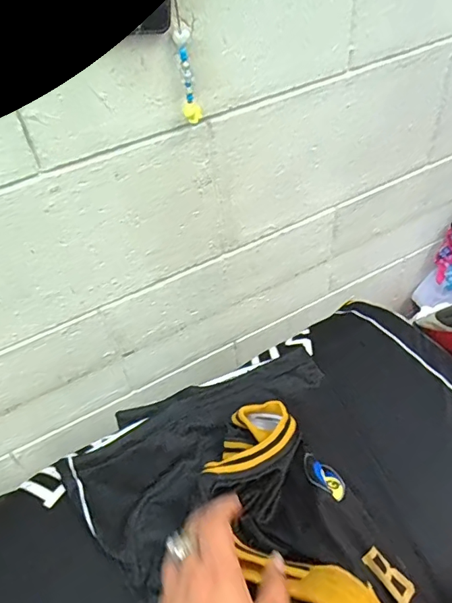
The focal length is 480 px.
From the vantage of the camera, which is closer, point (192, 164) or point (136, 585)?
point (136, 585)

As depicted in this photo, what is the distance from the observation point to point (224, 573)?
312 millimetres

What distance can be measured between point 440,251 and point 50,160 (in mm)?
831

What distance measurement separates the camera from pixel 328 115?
0.645 meters

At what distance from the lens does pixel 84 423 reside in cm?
79.9

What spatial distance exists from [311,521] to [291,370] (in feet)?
0.625

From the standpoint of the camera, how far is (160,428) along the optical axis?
0.553m

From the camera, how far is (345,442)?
0.536 meters

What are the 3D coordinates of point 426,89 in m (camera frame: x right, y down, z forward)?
(0.300, -0.317, 0.712)

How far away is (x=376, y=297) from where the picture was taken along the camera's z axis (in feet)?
3.419

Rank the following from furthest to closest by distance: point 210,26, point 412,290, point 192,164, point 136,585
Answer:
point 412,290
point 192,164
point 210,26
point 136,585

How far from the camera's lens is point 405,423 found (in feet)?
1.819

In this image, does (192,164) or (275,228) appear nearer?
(192,164)

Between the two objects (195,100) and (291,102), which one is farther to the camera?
(291,102)

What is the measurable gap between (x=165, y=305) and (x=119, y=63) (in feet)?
1.123

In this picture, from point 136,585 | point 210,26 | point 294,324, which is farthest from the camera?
point 294,324

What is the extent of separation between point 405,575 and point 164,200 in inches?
18.76

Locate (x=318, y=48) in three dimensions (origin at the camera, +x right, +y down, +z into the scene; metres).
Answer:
(0.112, -0.306, 0.576)

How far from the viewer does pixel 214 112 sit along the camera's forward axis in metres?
0.558

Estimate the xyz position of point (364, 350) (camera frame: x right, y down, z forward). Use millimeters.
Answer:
(182, 64, 626)

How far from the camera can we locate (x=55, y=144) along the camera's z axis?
0.494 m

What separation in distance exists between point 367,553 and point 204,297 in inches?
16.62

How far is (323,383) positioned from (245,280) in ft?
0.815
